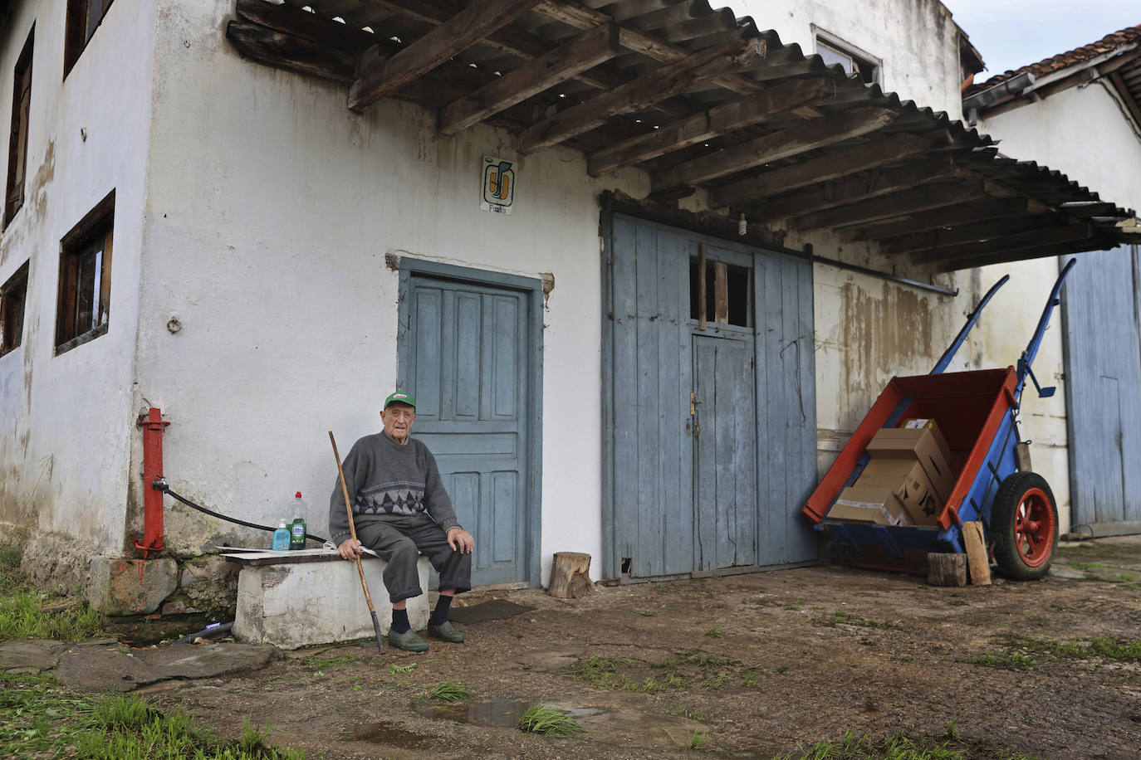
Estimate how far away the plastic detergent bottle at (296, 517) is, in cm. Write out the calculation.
Endpoints: (297, 491), (296, 550)
True size ≈ 34.5 cm
Size in the image = √((297 − 296)² + (550 − 491)²) = 59 px
Focal length ≈ 840 px
Depth = focal length × true size ÷ size in the image = 840 × 34.5 ÷ 59 = 491.2 cm
